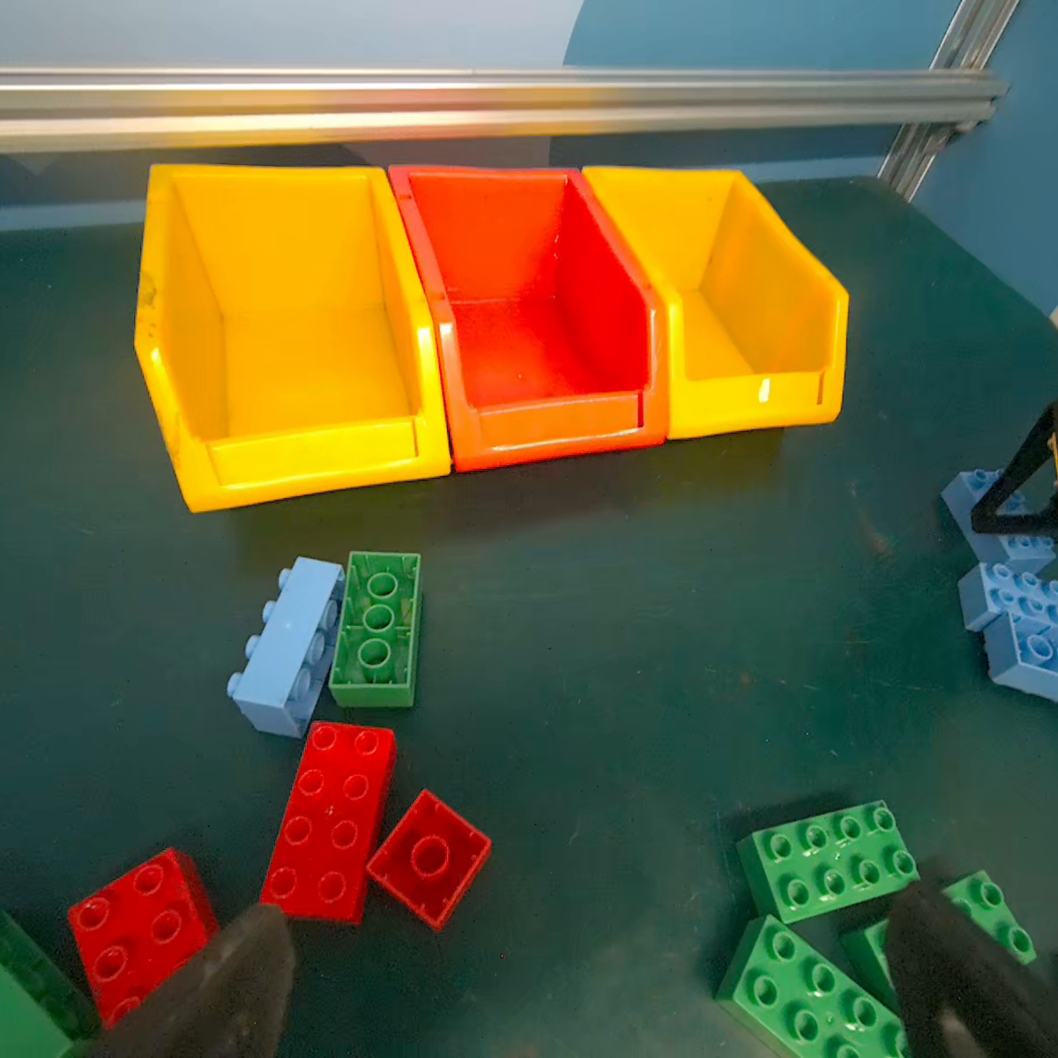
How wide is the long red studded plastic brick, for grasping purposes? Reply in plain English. The estimated width of the long red studded plastic brick is 0.034 meters.
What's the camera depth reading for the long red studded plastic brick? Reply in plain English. The long red studded plastic brick is at a depth of 0.211 meters.
